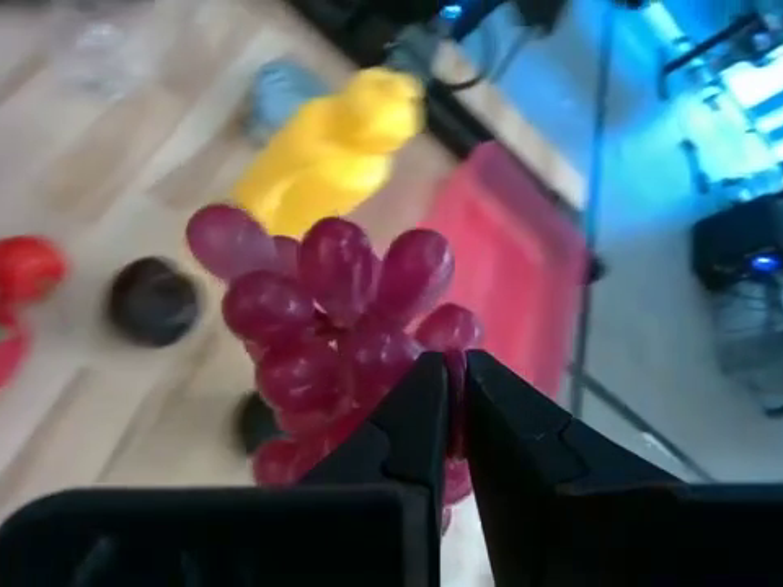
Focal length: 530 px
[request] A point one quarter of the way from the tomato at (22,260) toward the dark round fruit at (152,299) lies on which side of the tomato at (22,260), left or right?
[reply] right
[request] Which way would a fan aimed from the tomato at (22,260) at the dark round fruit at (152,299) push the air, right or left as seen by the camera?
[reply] right
